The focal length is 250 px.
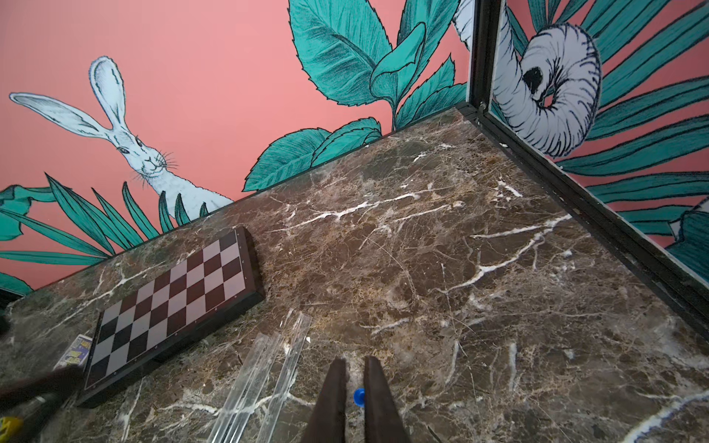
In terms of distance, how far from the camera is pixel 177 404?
32.6 cm

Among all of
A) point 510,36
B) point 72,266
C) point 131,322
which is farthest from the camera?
point 72,266

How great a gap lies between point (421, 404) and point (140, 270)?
577mm

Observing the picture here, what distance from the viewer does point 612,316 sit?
0.244 metres

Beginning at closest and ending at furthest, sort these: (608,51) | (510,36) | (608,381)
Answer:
(608,381) → (608,51) → (510,36)

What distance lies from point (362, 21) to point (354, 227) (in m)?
0.323

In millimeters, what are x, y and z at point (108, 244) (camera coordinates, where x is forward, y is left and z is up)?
(590, 579, -38)

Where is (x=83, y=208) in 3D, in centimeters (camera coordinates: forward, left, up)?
(51.8, 56.1, 3.9)

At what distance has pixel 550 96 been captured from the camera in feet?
1.263

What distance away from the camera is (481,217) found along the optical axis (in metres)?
0.348

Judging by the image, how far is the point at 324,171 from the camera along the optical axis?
0.516m

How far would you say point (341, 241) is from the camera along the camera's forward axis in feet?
1.305

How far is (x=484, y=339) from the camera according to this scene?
0.872 ft

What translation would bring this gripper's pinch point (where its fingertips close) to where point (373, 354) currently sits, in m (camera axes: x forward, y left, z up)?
(0.194, -0.026, -0.088)

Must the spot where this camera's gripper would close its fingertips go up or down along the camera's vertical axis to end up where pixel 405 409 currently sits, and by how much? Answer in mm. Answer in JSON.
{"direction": "down", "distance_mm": 122}

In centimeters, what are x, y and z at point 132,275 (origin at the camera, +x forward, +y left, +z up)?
(51.2, 45.2, -9.1)

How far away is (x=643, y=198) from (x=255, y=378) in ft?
1.730

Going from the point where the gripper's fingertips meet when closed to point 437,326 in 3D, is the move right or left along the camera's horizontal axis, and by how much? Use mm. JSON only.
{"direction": "right", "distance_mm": 100}

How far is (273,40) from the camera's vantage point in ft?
1.343

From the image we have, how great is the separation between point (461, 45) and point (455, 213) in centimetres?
32.9

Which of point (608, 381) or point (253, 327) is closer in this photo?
point (608, 381)

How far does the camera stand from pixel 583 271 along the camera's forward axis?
0.898 feet

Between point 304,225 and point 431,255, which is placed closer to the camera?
point 431,255

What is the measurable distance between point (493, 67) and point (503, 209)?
30.9cm

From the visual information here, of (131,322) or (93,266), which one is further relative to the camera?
(93,266)

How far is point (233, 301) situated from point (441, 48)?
1.807 ft

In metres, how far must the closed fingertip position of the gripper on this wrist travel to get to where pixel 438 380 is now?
0.209
